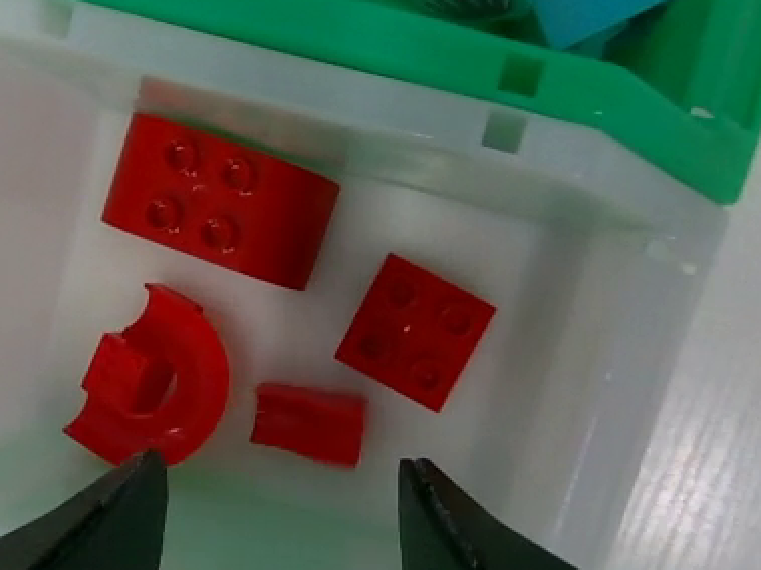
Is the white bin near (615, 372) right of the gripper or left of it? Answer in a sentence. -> Relative to the end effector, the white bin near (615, 372) falls on the right.
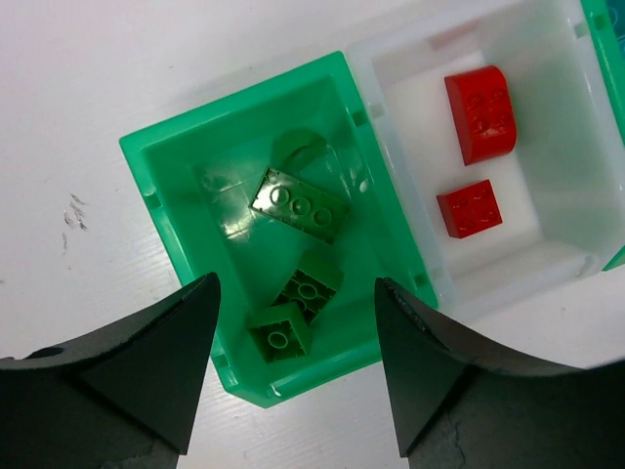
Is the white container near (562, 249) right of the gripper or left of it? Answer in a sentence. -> Relative to the end effector, the white container near (562, 249) falls on the right.
